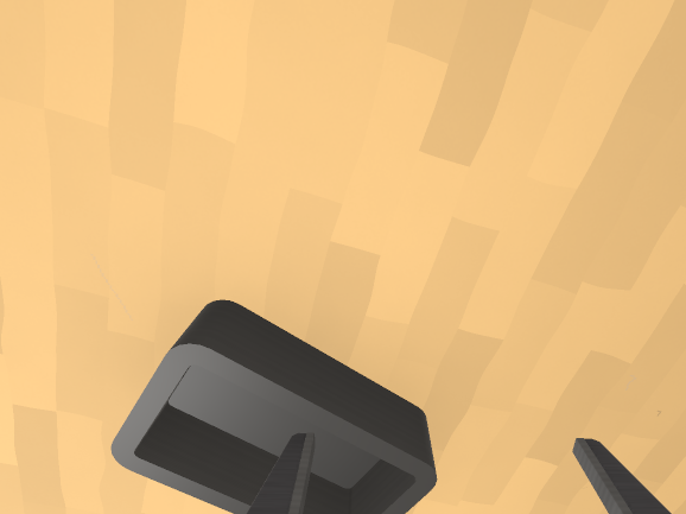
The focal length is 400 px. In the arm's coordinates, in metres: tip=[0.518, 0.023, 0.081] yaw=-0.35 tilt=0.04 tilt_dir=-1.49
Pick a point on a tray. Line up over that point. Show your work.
Tray: pixel (248, 432)
Where the gripper would land: (431, 381)
Offset right in the image ~ -0.066 m
Offset up in the image ~ -0.022 m
Image right, in the arm's axes = (cos(yaw), sin(yaw)) = (cos(-0.35), sin(-0.35)) = (0.939, -0.343)
Image up, in the arm's axes = (-sin(yaw), cos(yaw)) = (0.343, 0.939)
Move = offset right * image right + offset up * image up = -0.066 * (0.939, -0.343) + (-0.022) * (0.343, 0.939) = (-0.070, 0.002) m
Goal = tip + move = (0.518, 0.023) + (-0.070, 0.002) = (0.448, 0.025) m
Distance to move = sqrt((-0.070)**2 + 0.002**2) = 0.070 m
Lined up already (within 0.02 m)? 0.070 >= 0.02, so no
